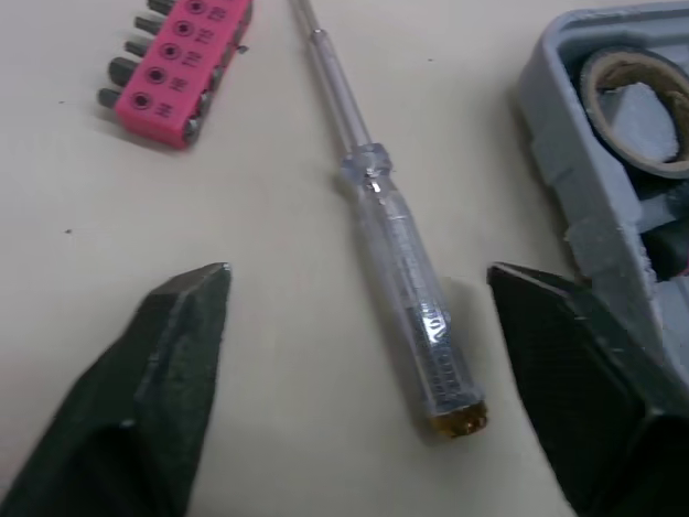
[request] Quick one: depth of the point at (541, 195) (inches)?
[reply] 4.7 in.
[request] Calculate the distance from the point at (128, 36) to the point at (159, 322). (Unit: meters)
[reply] 0.087 m.
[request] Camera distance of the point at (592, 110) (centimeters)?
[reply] 11.0 cm.
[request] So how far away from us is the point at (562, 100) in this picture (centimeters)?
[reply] 10.7 cm.
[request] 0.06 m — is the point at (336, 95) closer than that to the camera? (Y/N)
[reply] N.
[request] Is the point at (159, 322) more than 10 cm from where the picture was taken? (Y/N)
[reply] N.
